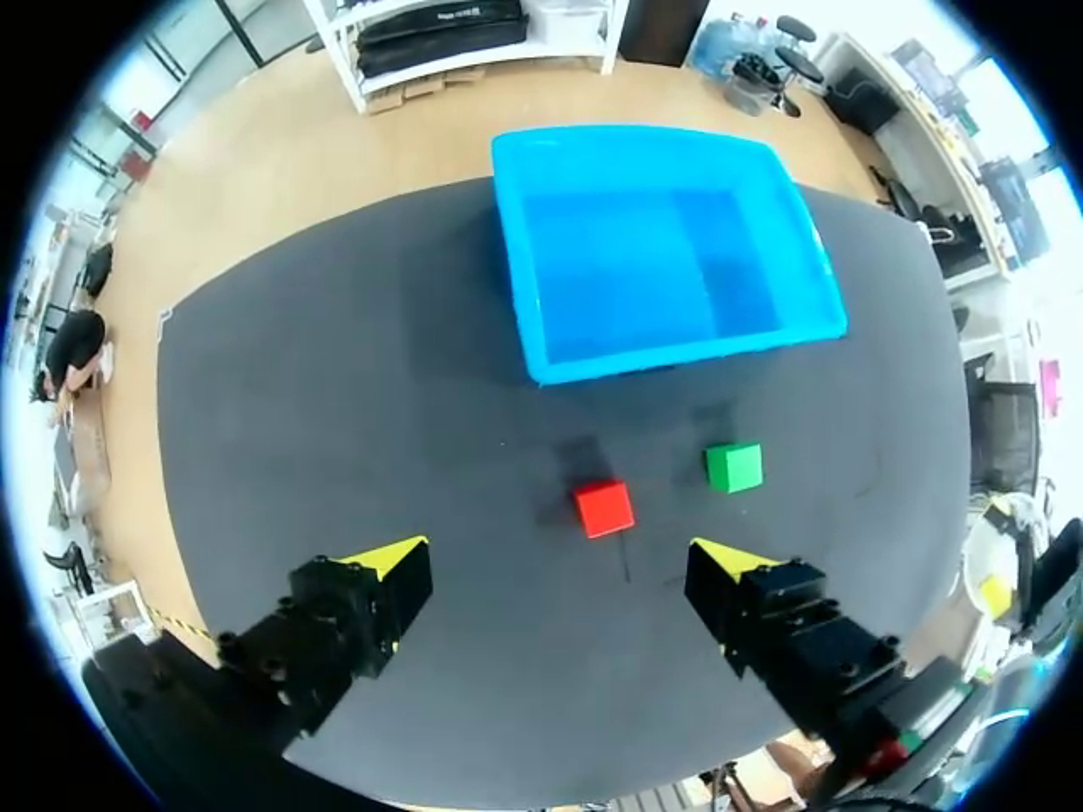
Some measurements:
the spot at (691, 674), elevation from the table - 0.0 centimetres.
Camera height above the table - 24.0 centimetres.
